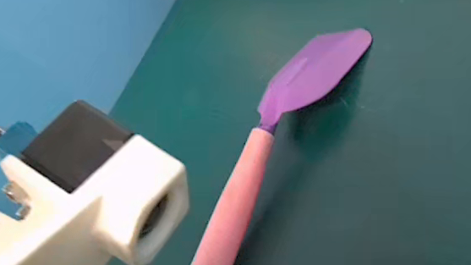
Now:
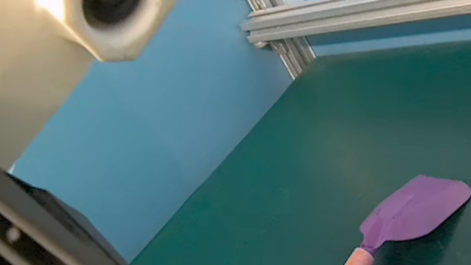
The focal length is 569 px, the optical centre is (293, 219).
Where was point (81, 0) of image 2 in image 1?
moved
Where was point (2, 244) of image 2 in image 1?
moved
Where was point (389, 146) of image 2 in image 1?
[286, 15]
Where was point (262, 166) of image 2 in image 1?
[164, 76]
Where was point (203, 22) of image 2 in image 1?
out of view
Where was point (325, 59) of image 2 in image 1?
out of view
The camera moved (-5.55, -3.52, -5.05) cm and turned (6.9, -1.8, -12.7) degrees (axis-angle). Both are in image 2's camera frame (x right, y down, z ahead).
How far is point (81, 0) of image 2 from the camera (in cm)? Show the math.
Match in image 1: it moved, so can't triangulate
Estimated depth ≈ 13.8 cm
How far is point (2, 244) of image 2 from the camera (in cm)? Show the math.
Match in image 1: it moved, so can't triangulate
Estimated depth ≈ 10.8 cm
